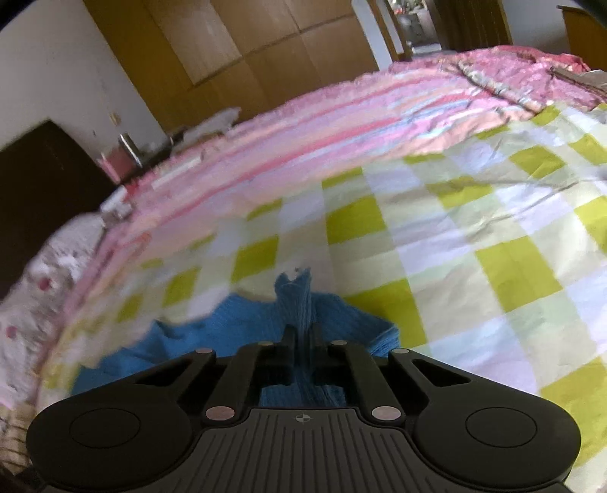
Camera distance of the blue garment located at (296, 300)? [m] 0.181 meters
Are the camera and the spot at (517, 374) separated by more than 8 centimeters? yes
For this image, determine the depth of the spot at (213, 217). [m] 0.464 meters
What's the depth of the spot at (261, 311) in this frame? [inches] 8.3 inches
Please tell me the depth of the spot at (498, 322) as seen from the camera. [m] 0.150 meters
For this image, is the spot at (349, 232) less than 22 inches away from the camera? yes
